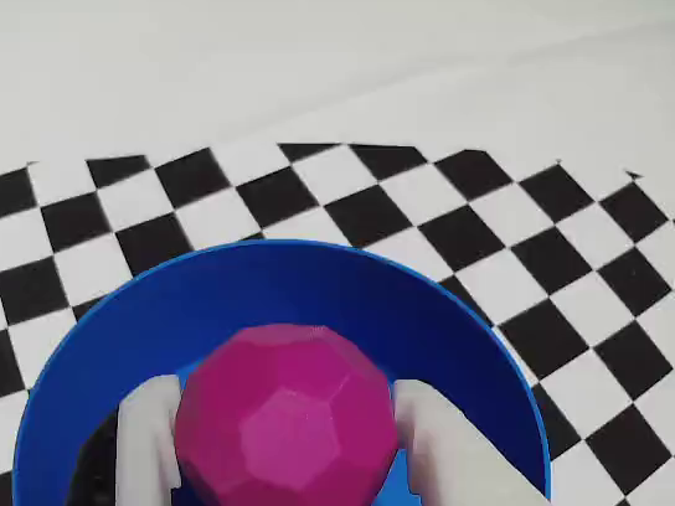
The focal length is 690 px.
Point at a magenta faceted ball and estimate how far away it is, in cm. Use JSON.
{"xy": [287, 429], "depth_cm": 10.0}
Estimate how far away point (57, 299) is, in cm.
17.8
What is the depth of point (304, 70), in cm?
23.8
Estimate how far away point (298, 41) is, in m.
0.25
